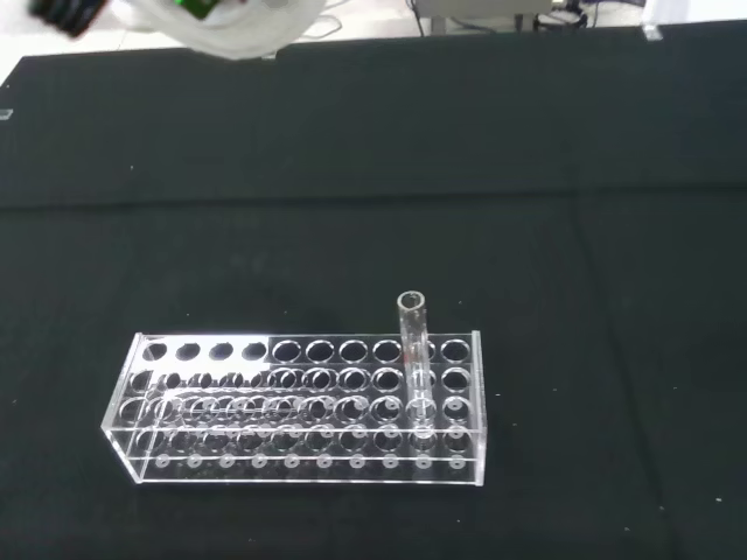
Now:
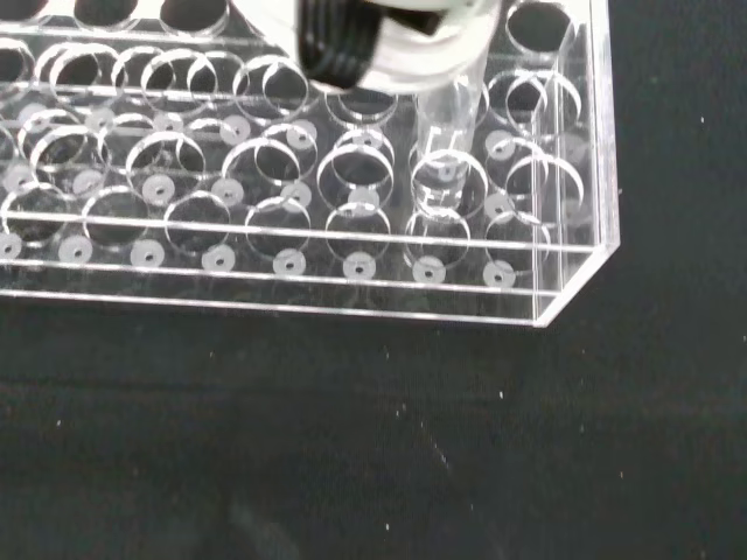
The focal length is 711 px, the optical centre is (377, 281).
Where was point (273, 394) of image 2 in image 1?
[352, 523]
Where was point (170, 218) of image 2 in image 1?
[301, 443]
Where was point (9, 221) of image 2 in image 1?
[229, 448]
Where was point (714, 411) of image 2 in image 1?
[568, 523]
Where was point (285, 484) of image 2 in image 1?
out of view
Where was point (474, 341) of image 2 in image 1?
[448, 494]
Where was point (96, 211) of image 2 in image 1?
[267, 442]
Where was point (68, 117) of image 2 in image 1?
[253, 400]
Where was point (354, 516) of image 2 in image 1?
out of view
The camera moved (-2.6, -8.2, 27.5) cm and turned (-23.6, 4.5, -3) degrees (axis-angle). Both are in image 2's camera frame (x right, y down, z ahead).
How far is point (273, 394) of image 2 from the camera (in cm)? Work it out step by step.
In image 1: (352, 523)
Lens distortion: small
Without the rotation = (352, 523) rotated by (23.6, -4.5, 3) degrees = (293, 219)
Parallax in y = 219 - 394 = -175 px
Pixels from centre = 219 - 281 = -62 px
Depth = (focal length * move down - pixels from centre * move ahead) / parallax = (711 * (-8.2) - (-62) * 27.5) / (-175) = (-5830.2 - (-1705)) / (-175) = -4125.2 / (-175) = 23.6 cm
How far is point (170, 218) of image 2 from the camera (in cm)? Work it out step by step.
In image 1: (301, 443)
Lens distortion: small
Without the rotation = (301, 443) rotated by (23.6, -4.5, 3) degrees = (243, 140)
Parallax in y = 140 - 218 = -78 px
Pixels from centre = 140 - 281 = -141 px
Depth = (focal length * move down - pixels from centre * move ahead) / parallax = (711 * (-8.2) - (-141) * 27.5) / (-78) = (-5830.2 - (-3877.5)) / (-78) = -1952.7 / (-78) = 25.0 cm
